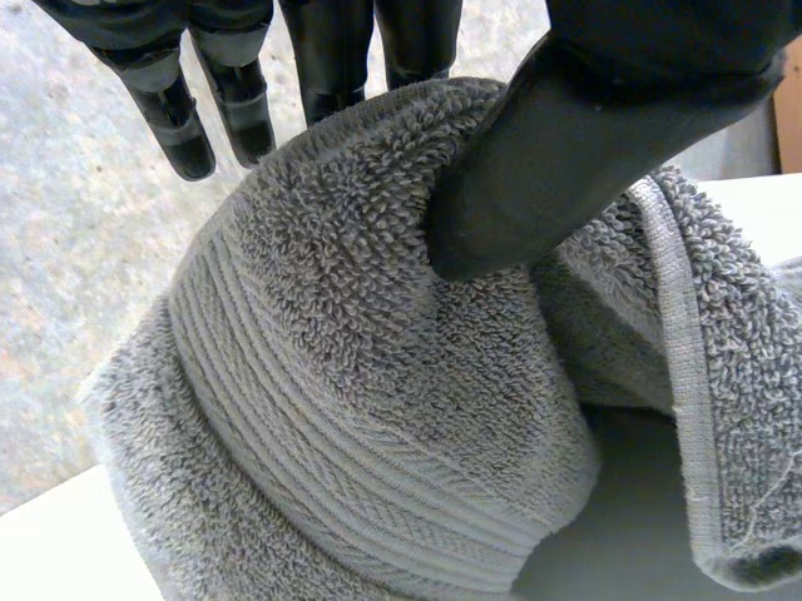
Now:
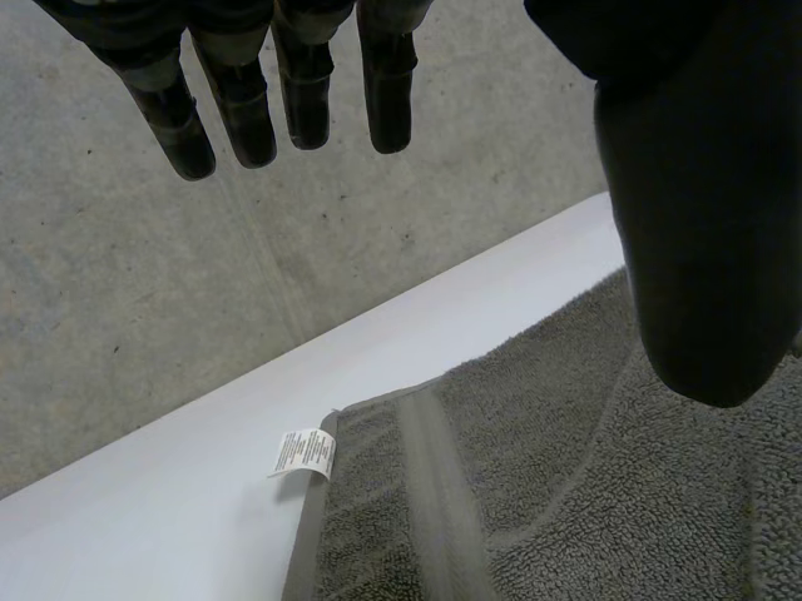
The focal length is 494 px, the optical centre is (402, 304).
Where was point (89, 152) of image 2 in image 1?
[99, 169]
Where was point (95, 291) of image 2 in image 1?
[108, 305]
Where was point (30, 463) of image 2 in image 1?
[51, 470]
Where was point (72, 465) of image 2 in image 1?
[90, 471]
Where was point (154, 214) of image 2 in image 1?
[164, 228]
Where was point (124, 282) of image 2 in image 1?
[136, 295]
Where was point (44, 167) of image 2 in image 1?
[56, 185]
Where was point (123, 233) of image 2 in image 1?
[134, 248]
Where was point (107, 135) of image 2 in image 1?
[116, 152]
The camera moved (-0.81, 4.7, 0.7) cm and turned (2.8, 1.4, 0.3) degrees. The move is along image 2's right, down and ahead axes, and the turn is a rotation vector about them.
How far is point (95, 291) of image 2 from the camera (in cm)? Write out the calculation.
Same point in image 1: (108, 305)
Lens distortion: small
Corrected for the turn = (108, 305) rotated by (-2.8, -1.4, -0.3) degrees = (91, 331)
Parallax in y = 331 − 291 = 40 px
Pixels from centre = 331 − 304 = 27 px
Depth = (focal length × move down − pixels from centre × move ahead) ÷ parallax = (494 × 4.7 − 27 × 0.7) ÷ 40 = (2321.8 − 18.9) ÷ 40 = 2302.9 ÷ 40 = 57.6 cm
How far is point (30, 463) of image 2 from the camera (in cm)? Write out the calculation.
Same point in image 1: (51, 470)
Lens distortion: small
Corrected for the turn = (51, 470) rotated by (-2.8, -1.4, -0.3) degrees = (27, 503)
Parallax in y = 503 − 463 = 40 px
Pixels from centre = 503 − 304 = 199 px
Depth = (focal length × move down − pixels from centre × move ahead) ÷ parallax = (494 × 4.7 − 199 × 0.7) ÷ 40 = (2321.8 − 139.3) ÷ 40 = 2182.5 ÷ 40 = 54.6 cm
